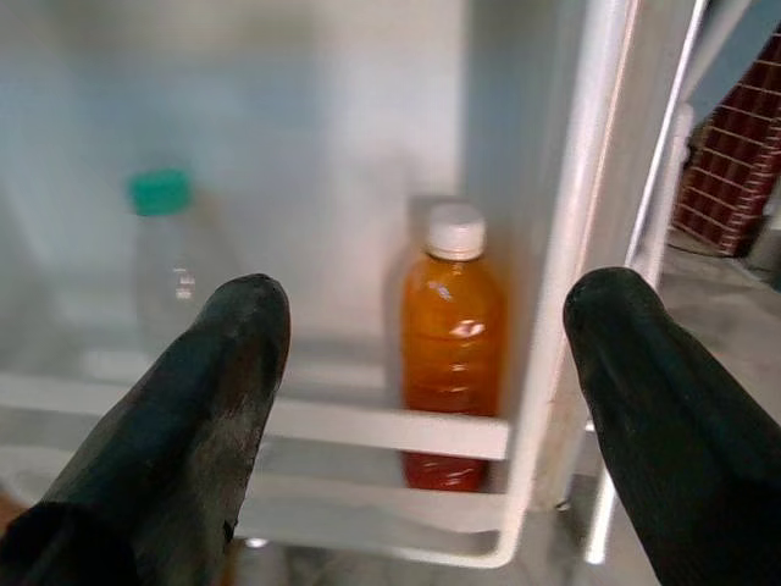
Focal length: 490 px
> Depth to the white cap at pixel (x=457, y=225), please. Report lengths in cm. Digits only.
23.7
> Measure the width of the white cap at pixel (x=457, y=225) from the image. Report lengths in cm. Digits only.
2.7
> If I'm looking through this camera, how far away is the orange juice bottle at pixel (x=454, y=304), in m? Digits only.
0.243
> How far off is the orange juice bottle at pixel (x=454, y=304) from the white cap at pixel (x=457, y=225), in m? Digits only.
0.039
